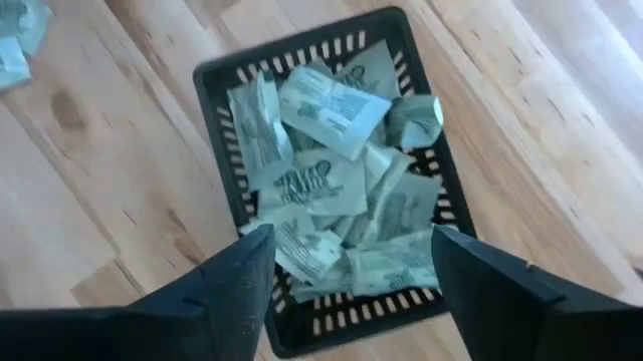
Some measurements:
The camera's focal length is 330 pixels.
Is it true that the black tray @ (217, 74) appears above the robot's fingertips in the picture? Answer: Yep.
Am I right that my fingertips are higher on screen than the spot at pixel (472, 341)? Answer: Yep.
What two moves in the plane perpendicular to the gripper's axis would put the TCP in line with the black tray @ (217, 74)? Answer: The gripper should go 0.068 metres to the left and 0.048 metres up.
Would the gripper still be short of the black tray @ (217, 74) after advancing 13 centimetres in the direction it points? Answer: nope
